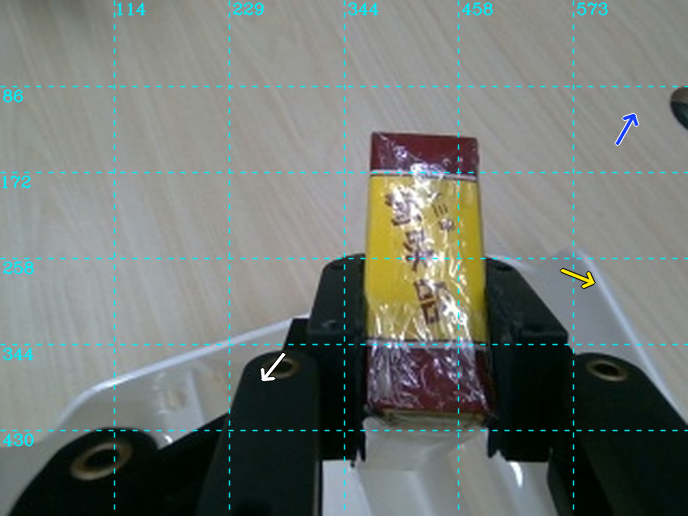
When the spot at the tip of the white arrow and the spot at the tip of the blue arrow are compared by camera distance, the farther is the spot at the tip of the blue arrow.
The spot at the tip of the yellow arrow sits 18.4 cm from the camera.
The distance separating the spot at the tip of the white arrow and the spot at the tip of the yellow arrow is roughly 16.2 cm.
